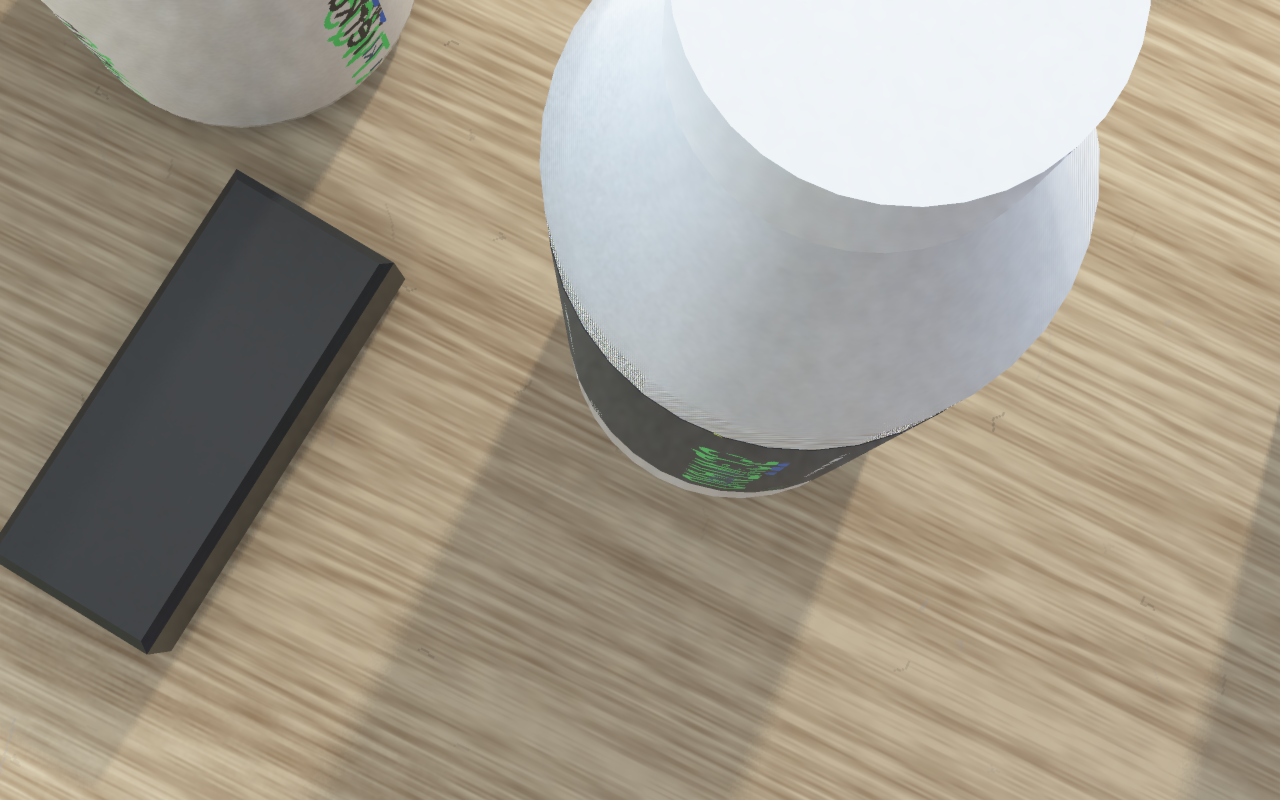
viewer distance to the bottle at (816, 215) - 98mm
nearer to lens (the spot at (247, 300) / the spot at (668, 306)) - the spot at (668, 306)
more distant of the spot at (592, 336) / the block at (198, 415) - the block at (198, 415)
point-to-point distance the block at (198, 415)–the bottle at (816, 215) - 135mm
estimated depth of the spot at (213, 575) - 219mm
